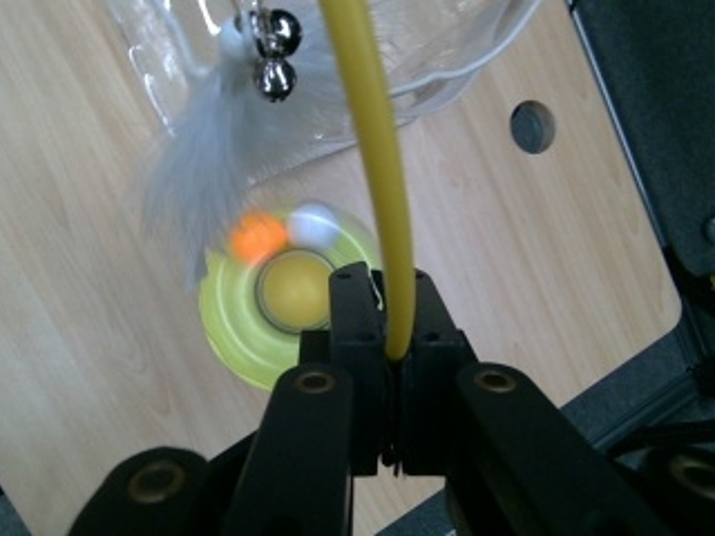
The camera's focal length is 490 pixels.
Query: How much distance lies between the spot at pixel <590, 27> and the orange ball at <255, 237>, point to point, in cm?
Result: 141.3 centimeters
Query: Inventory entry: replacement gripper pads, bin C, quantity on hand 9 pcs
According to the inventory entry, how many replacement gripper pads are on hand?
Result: 9 pcs
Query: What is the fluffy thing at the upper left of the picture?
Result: A pale grey feather tuft
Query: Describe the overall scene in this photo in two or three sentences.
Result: A black robotic gripper holds a curved yellow rod above a light wooden tabletop. Below it is a round yellow-green dish with an orange ball and a white ball, and near the top are a clear plastic item and pale grey feathers with shiny metallic beads or bells. Dark carpet-like surfaces show beyond the edge of the table.
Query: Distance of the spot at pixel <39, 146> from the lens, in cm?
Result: 33.3 centimeters
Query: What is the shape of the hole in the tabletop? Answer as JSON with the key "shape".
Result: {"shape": "round"}
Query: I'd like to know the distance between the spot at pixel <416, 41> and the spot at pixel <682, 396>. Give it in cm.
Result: 144.0 centimeters
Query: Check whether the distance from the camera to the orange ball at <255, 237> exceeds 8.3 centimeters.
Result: yep
